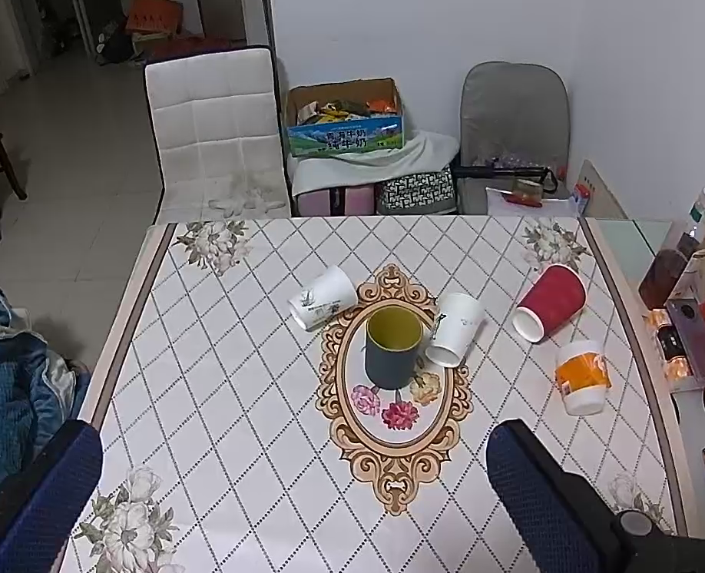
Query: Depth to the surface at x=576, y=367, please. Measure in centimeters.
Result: 60.2
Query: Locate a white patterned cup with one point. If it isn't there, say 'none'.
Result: x=324, y=296
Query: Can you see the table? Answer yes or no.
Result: yes
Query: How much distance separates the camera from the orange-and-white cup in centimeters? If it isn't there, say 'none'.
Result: 59.2
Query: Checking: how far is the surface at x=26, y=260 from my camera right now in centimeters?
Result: 183.7
